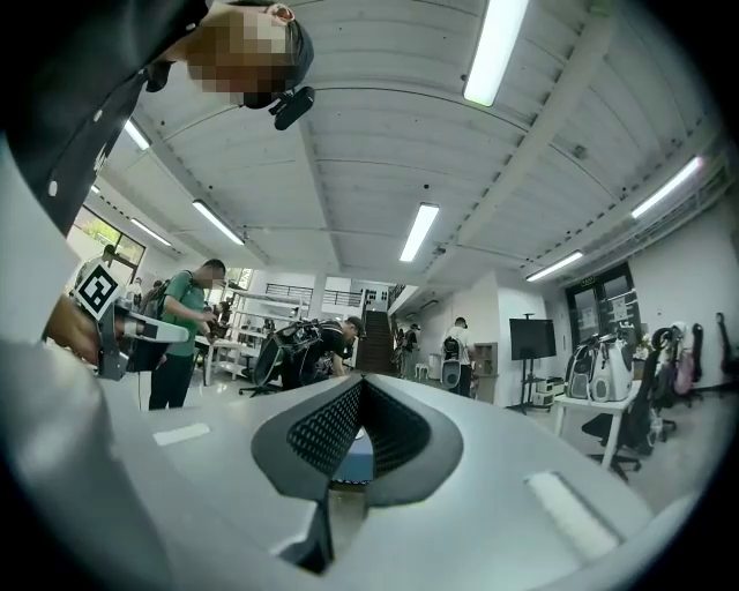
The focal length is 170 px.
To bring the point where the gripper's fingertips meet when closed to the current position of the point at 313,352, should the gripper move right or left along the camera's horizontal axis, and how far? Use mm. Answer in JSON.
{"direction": "left", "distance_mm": 466}

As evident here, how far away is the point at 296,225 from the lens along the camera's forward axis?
2697 millimetres

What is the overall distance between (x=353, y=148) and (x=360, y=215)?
100.1 centimetres

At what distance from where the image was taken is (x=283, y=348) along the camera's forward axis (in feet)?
4.357

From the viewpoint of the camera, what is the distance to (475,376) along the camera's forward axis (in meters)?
2.797

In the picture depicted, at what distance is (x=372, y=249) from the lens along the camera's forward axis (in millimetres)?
3258

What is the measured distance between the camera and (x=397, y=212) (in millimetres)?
2239

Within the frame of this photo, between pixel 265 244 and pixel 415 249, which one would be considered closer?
pixel 415 249

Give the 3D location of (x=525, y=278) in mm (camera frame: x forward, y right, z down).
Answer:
(2537, 2884, -228)

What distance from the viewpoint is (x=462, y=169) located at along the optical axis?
144.0 centimetres

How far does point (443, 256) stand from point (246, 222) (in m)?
3.538

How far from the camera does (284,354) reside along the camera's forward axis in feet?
4.348

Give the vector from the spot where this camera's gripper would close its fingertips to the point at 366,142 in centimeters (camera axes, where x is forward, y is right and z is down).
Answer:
(123.6, 0.0, -144.3)

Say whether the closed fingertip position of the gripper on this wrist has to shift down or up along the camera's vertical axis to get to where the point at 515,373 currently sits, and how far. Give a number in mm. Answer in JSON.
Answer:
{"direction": "down", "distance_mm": 1452}

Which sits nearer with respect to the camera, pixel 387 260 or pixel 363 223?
pixel 363 223

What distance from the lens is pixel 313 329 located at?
4.903 feet

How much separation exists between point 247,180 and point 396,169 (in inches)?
73.22

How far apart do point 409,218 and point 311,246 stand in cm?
196.4

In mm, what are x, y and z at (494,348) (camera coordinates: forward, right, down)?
(2724, 2346, 1047)

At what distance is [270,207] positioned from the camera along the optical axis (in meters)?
2.278

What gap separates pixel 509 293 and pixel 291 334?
150.17 inches

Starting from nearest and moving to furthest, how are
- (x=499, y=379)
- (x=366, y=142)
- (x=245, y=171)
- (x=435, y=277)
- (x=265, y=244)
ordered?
1. (x=366, y=142)
2. (x=245, y=171)
3. (x=499, y=379)
4. (x=265, y=244)
5. (x=435, y=277)

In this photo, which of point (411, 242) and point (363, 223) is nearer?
point (411, 242)

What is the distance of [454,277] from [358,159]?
3.362 m

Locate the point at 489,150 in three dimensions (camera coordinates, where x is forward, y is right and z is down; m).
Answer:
(1.167, 1.134, -1.314)

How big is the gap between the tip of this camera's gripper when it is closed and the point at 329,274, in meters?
3.982

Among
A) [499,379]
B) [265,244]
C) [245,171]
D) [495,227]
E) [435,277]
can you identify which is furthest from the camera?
[435,277]
